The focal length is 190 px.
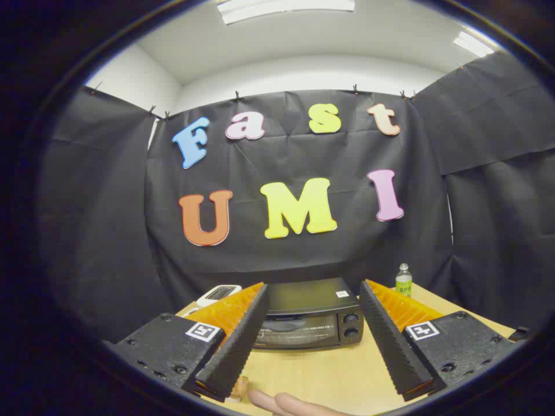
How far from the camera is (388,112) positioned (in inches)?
40.15

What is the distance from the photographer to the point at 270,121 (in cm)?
111.4

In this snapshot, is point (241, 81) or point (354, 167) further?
point (241, 81)

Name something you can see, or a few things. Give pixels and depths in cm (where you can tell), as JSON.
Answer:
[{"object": "toaster oven", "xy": [310, 315], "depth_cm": 36.2}, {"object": "wooden bench", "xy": [333, 375]}, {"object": "green label", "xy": [403, 281], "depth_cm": 47.8}]

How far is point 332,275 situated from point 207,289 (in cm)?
64.4

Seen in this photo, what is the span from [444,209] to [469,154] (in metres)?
0.42

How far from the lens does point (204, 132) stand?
114.9 centimetres

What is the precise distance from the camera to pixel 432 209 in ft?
2.64

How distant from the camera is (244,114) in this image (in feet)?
3.76

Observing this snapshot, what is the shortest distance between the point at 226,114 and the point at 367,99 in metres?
1.05

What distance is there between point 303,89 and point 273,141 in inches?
24.98

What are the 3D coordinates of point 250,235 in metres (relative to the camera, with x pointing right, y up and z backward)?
(-0.134, -0.151, -0.914)

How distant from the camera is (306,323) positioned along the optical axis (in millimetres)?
363

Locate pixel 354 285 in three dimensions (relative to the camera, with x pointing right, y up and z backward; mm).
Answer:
(354, -429, -787)

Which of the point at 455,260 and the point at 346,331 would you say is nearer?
the point at 346,331

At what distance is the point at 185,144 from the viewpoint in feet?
3.75

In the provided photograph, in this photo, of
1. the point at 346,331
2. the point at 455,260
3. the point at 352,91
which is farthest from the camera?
the point at 352,91

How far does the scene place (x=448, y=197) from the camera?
77.4cm
